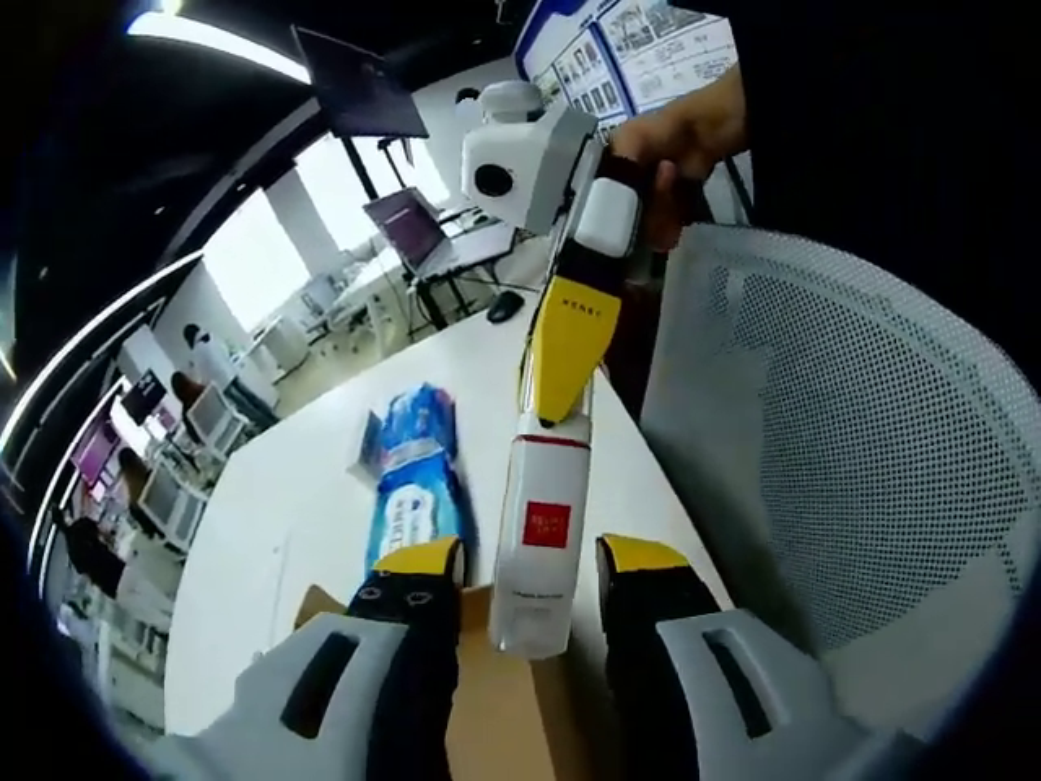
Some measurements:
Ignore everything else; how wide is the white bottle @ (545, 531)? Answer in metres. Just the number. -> 0.026
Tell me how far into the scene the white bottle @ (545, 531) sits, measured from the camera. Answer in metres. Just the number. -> 0.104
